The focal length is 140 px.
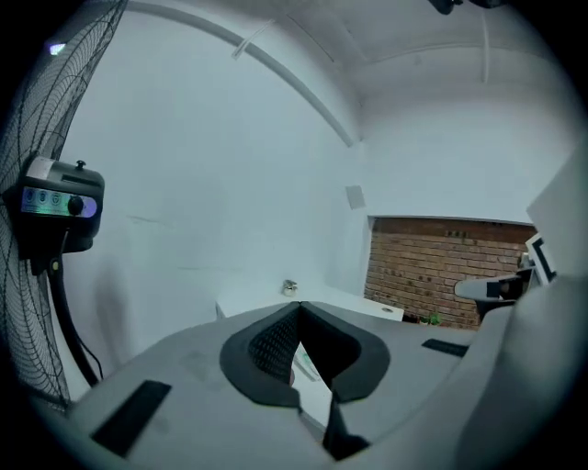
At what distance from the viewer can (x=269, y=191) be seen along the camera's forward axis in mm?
631

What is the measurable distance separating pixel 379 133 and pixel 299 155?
1048 mm

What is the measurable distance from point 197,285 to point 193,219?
0.236 metres

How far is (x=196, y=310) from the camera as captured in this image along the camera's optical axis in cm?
42.1

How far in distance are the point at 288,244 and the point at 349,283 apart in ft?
2.403

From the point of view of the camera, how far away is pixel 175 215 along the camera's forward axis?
373 mm

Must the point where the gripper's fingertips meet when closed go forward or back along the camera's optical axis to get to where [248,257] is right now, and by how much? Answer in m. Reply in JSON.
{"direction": "forward", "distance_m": 0.469}

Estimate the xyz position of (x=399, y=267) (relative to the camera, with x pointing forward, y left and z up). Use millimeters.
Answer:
(1031, -905, -277)

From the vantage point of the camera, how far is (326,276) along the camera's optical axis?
3.342 ft

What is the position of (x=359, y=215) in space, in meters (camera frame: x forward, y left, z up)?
(1.157, -0.570, 0.183)

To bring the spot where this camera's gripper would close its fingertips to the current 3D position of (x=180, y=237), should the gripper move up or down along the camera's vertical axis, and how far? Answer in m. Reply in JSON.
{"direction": "up", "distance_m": 0.049}

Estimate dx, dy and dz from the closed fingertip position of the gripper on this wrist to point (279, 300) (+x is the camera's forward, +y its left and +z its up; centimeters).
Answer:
(51.0, 8.1, -25.4)

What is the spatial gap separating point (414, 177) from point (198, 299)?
1573mm

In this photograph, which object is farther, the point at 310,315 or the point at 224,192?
the point at 224,192

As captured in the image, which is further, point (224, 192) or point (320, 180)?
point (320, 180)

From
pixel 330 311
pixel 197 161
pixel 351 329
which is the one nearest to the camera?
pixel 351 329

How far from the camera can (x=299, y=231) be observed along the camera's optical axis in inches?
31.05

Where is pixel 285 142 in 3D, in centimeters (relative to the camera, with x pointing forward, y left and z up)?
(66.1, 5.4, 50.0)

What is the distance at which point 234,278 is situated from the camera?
1.762ft

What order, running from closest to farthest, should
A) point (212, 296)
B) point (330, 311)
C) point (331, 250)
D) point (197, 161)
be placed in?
point (330, 311)
point (197, 161)
point (212, 296)
point (331, 250)

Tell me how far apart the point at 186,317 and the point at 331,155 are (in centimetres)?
128.0

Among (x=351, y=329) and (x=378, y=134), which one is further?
(x=378, y=134)

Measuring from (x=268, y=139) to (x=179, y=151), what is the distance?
0.401 m

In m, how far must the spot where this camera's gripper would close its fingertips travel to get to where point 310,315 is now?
0.019

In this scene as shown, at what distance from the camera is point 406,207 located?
918 mm

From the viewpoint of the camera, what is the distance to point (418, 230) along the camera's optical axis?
95.2 centimetres

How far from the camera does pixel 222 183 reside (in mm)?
476
